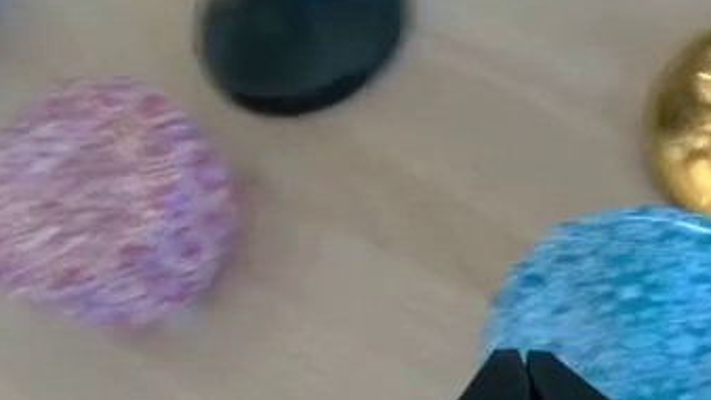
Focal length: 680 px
which one is more distant the spot at pixel column 552, row 264 or the spot at pixel column 276, row 64
=> The spot at pixel column 276, row 64 is the more distant one.
what is distance of the spot at pixel column 346, row 257 to the camera
=> Roughly 19.0 centimetres from the viewpoint.
Estimate the distance from the camera to the spot at pixel column 604, row 276.
=> I'd say 13.0 centimetres.
